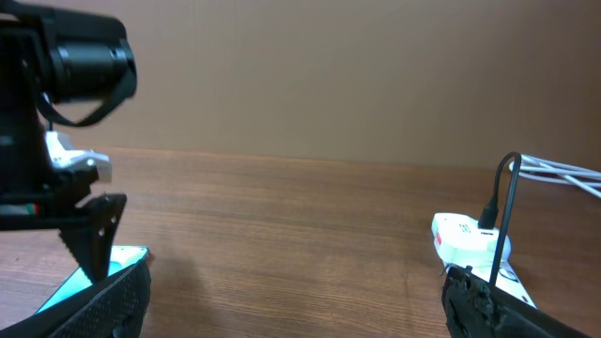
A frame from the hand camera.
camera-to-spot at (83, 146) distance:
71 centimeters
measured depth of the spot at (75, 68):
23 centimeters
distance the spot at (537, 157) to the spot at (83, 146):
97 centimeters
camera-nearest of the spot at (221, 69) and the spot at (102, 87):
The spot at (102, 87)
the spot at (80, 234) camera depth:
22 centimeters
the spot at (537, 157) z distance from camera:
58 centimeters
